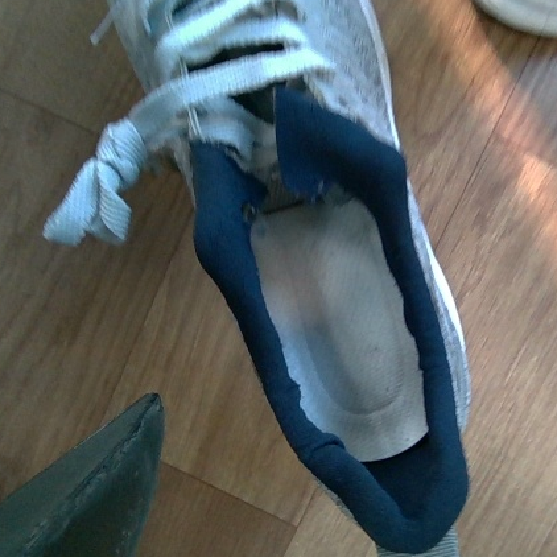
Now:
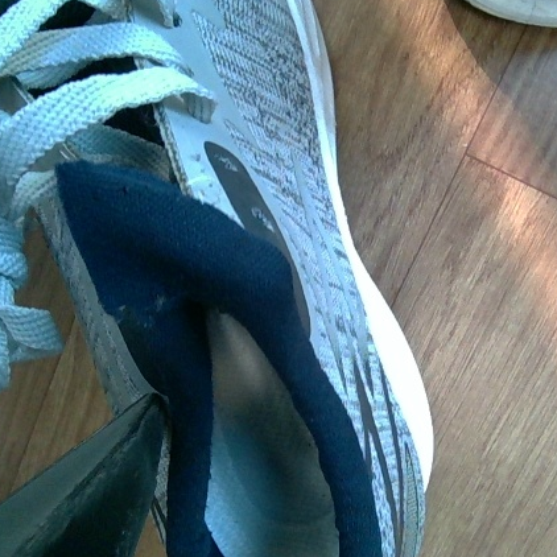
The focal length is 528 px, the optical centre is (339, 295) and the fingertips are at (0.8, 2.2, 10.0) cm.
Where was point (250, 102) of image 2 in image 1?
[350, 76]
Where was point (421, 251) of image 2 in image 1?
[456, 211]
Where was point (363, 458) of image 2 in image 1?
[438, 319]
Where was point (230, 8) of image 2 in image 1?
[332, 11]
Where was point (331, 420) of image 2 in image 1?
[419, 283]
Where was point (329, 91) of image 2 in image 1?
[388, 81]
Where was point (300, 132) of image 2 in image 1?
[378, 103]
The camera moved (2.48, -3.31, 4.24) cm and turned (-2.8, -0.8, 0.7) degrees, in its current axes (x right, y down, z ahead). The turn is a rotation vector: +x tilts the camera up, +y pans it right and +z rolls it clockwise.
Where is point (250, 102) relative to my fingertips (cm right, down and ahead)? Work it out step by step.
Match in image 1: (350, 76)
Lens distortion: small
Without the rotation = (350, 76) rotated by (2.8, 0.8, -0.7) degrees = (355, 45)
Disparity in x = 355 - 250 = 105 px
Pixels from centre = 355 - 339 = 16 px
Depth = (focal length * move right - pixels from centre * move ahead) / disparity = (528 * 2.48 - 16 * 4.24) / 105 = (1309.44 - 67.84) / 105 = 1241.6 / 105 = 11.8 cm
Right of the camera = (x - centre x) * depth / focal length = (250 - 339) * 11.8 / 528 = -2.0 cm
Down from the camera = (y - centre y) * depth / focal length = (102 - 295) * 11.8 / 528 = -4.3 cm
Offset = (right, down, depth) - fingertips = (-2.0, -4.3, 11.8) - (0.8, 2.2, 10.0) = (-2.8, -6.5, 1.8) cm
Would the fingertips close on that exact spot? no
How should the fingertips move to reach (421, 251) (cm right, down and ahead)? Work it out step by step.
Match in image 1: (456, 211)
Lens distortion: small
Without the rotation = (456, 211) rotated by (2.8, 0.8, -0.7) degrees = (464, 183)
Disparity in y = 183 - 251 = -68 px
Pixels from centre = 183 - 295 = -112 px
Depth = (focal length * move down - pixels from centre * move ahead) / disparity = (528 * (-3.31) - (-112) * 4.24) / (-68) = (-1747.68 - (-474.88)) / (-68) = -1272.8 / (-68) = 18.7 cm
Right of the camera = (x - centre x) * depth / focal length = (421 - 339) * 18.7 / 528 = 2.9 cm
Down from the camera = (y - centre y) * depth / focal length = (251 - 295) * 18.7 / 528 = -1.6 cm
Offset = (right, down, depth) - fingertips = (2.9, -1.6, 18.7) - (0.8, 2.2, 10.0) = (2.1, -3.8, 8.7) cm
Would the fingertips close on that exact spot? no
